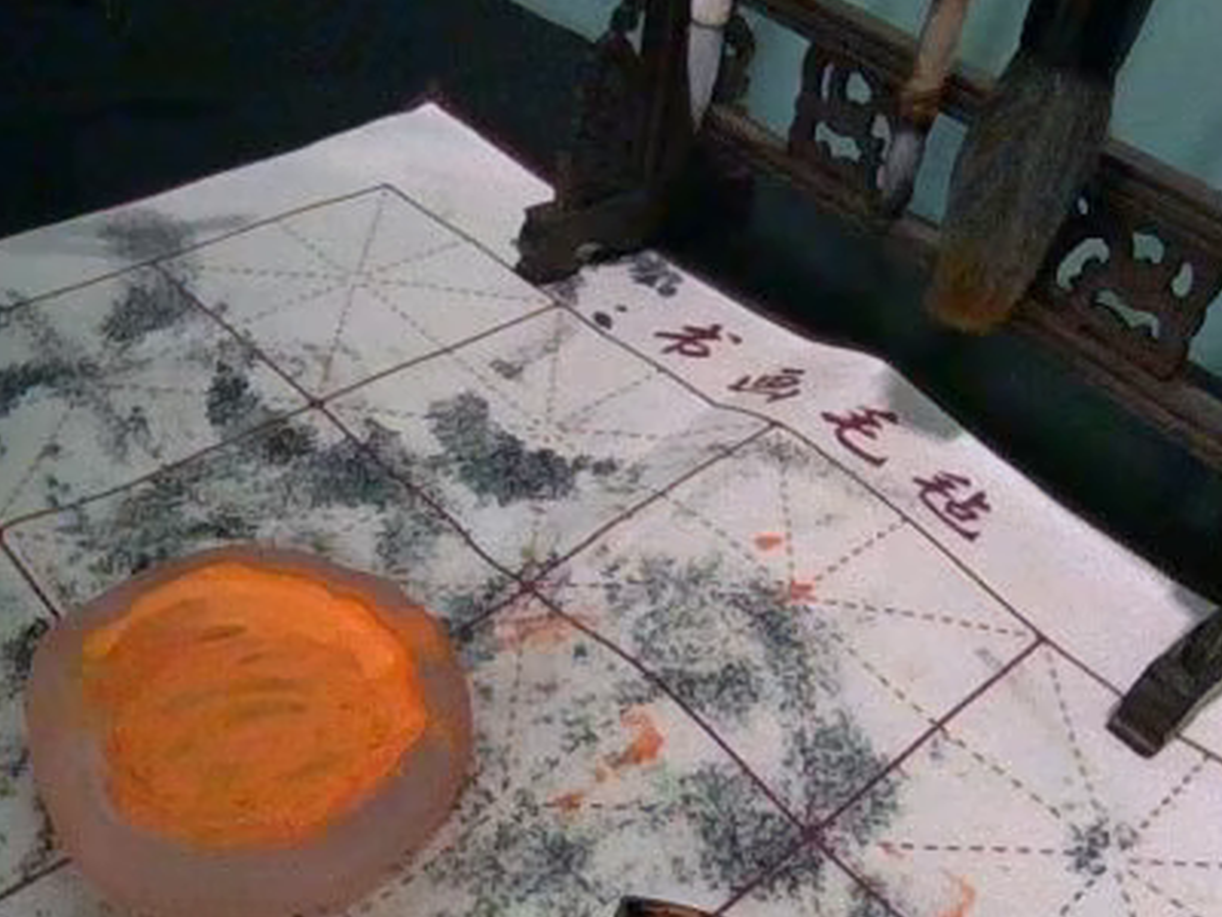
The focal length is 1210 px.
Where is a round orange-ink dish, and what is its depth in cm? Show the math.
Pixel: (248, 719)
Opposite edges: (38, 777), (467, 691)
Size in pixels = √((467 − 38)² + (777 − 691)²) = 438 px
Real size ≈ 9.2 cm
Depth = focal length × real size ÷ size in pixels = 1210 × 9.2 ÷ 438 = 25.4 cm
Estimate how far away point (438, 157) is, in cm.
47.2
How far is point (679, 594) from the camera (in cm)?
31.4
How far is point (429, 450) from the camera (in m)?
0.35
